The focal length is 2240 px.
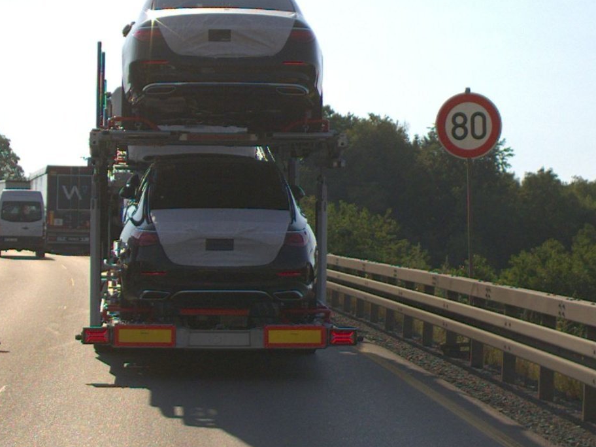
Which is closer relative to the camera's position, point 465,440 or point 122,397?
point 465,440

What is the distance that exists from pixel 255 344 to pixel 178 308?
2.01 metres

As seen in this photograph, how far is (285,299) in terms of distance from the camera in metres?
20.2

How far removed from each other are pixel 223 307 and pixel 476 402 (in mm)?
3940

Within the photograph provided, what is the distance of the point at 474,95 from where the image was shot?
2524 cm

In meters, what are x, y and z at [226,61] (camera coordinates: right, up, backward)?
(-0.64, 1.43, -19.87)

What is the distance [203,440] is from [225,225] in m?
5.07

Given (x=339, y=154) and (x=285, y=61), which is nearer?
(x=285, y=61)

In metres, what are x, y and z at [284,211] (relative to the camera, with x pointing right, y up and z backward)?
(-0.12, 0.11, -20.41)

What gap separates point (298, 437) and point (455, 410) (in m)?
2.34

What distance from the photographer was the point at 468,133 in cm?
2513

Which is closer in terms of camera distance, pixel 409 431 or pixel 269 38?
pixel 409 431

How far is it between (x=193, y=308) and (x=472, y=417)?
5436 millimetres

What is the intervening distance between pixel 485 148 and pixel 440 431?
31.0 feet

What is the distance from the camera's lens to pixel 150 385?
19.9 metres

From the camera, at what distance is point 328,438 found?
1556 centimetres

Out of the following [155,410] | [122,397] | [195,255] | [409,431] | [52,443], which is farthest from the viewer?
[195,255]

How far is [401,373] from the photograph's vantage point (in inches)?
848

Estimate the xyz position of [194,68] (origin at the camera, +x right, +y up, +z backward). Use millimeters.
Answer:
(-924, 1371, -19995)

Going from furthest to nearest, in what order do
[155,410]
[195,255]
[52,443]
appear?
[195,255] → [155,410] → [52,443]

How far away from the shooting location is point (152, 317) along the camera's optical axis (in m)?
20.6

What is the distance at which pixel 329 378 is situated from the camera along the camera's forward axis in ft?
67.6

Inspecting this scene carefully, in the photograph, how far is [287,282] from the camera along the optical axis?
20.1 meters
